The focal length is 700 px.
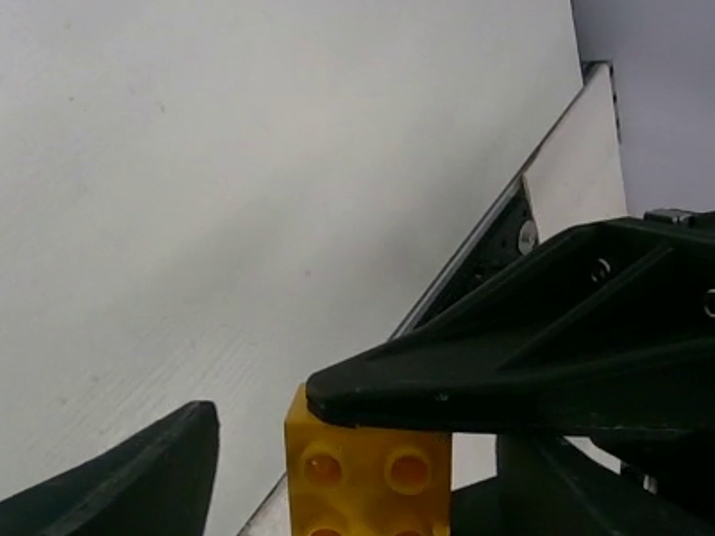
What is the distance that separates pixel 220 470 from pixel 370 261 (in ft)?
0.530

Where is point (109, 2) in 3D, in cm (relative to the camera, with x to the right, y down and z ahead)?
(-10.2, -10.8, 30.1)

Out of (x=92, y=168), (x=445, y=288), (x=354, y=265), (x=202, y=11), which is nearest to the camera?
(x=92, y=168)

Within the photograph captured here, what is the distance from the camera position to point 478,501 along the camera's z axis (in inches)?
6.09

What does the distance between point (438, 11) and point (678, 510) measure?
0.434 meters

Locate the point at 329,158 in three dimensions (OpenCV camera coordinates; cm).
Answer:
(-1.6, -6.3, 41.4)

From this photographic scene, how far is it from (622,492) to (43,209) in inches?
10.31

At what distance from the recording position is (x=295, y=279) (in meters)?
0.406

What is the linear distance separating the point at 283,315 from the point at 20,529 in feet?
1.063

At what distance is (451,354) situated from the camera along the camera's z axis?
0.445 feet

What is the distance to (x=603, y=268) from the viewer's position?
158 millimetres

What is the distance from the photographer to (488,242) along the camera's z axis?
0.552 meters

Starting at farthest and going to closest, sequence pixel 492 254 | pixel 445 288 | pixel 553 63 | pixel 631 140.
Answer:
pixel 631 140 > pixel 553 63 > pixel 492 254 > pixel 445 288

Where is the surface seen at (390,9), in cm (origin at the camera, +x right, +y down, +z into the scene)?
(2.0, -15.4, 43.5)

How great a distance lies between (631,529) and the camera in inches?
3.07

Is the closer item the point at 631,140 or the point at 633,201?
the point at 631,140

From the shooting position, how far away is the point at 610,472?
9.9cm

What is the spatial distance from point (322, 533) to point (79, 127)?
0.226 m

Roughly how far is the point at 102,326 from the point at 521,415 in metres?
0.245

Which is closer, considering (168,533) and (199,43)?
(168,533)

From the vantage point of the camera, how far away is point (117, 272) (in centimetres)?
31.8

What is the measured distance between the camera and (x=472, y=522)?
0.482 feet

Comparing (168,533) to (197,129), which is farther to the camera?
(197,129)
